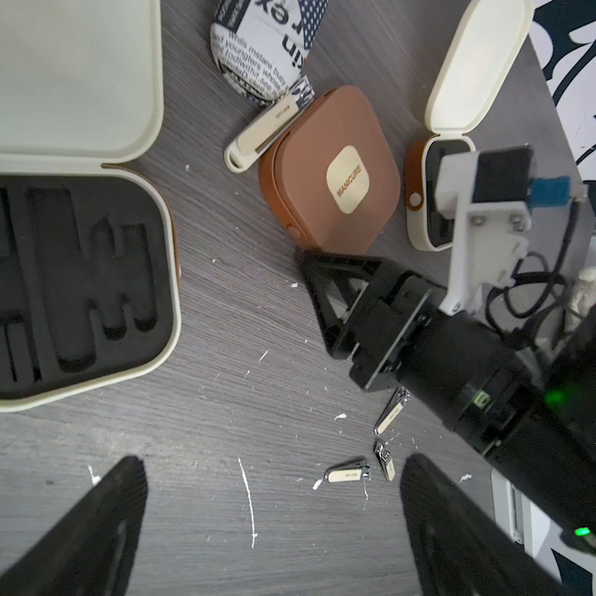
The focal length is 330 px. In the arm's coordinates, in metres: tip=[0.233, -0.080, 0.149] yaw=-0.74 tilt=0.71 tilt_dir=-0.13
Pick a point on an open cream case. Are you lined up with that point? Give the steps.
Open cream case: at (14, 77)
Spot straight below the gripper: (150, 368)
Gap right in the picture ≈ -0.054 m
Gap up in the picture ≈ 0.131 m
Picture right, in the arm's axes = (cos(yaw), sin(yaw)) = (cos(-0.74), sin(-0.74)) = (0.738, -0.674)
Picture up, in the arm's axes = (-sin(yaw), cos(yaw)) = (0.674, 0.738)
Move = gap right * picture right + gap up * picture up = -0.054 * (0.738, -0.674) + 0.131 * (0.674, 0.738) = (0.048, 0.133) m
Target = tip + move = (0.233, -0.080) + (0.048, 0.133) = (0.281, 0.053) m
Distance to move = sqrt(0.048^2 + 0.133^2) = 0.141 m
Lined up (within 0.02 m)? 0.141 >= 0.02, so no
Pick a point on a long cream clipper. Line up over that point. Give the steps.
Long cream clipper: at (259, 133)
Spot straight below the gripper: (150, 368)
Gap right in the picture ≈ 0.078 m
Gap up in the picture ≈ 0.135 m
Picture right, in the arm's axes = (cos(yaw), sin(yaw)) = (cos(-0.74), sin(-0.74)) = (0.738, -0.674)
Picture up, in the arm's axes = (-sin(yaw), cos(yaw)) = (0.674, 0.738)
Move = gap right * picture right + gap up * picture up = 0.078 * (0.738, -0.674) + 0.135 * (0.674, 0.738) = (0.149, 0.047) m
Target = tip + move = (0.233, -0.080) + (0.149, 0.047) = (0.382, -0.033) m
Distance to move = sqrt(0.149^2 + 0.047^2) = 0.156 m
Already lined up (within 0.02 m)? 0.156 >= 0.02, so no
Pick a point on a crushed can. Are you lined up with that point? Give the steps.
Crushed can: at (261, 47)
Spot straight below the gripper: (150, 368)
Gap right in the picture ≈ 0.065 m
Gap up in the picture ≈ 0.173 m
Picture right, in the arm's axes = (cos(yaw), sin(yaw)) = (cos(-0.74), sin(-0.74)) = (0.738, -0.674)
Picture up, in the arm's axes = (-sin(yaw), cos(yaw)) = (0.674, 0.738)
Move = gap right * picture right + gap up * picture up = 0.065 * (0.738, -0.674) + 0.173 * (0.674, 0.738) = (0.165, 0.084) m
Target = tip + move = (0.233, -0.080) + (0.165, 0.084) = (0.398, 0.004) m
Distance to move = sqrt(0.165^2 + 0.084^2) = 0.185 m
Lined up (within 0.02 m)? 0.185 >= 0.02, so no
